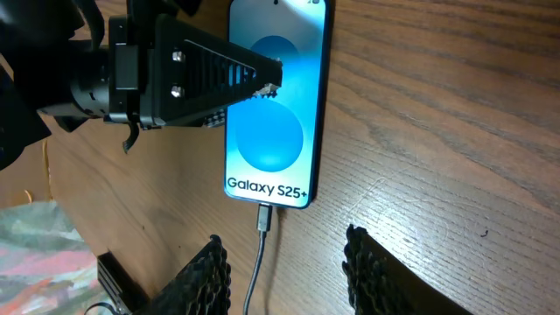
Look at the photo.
1. how far in front of the tool tip is the phone at [278, 27], along the approach
Answer in centimeters. Just the number.
16.1
2. Please check if the fingers are aligned to the phone at [278, 27] within 3 centimetres. Reply YES or NO.
NO
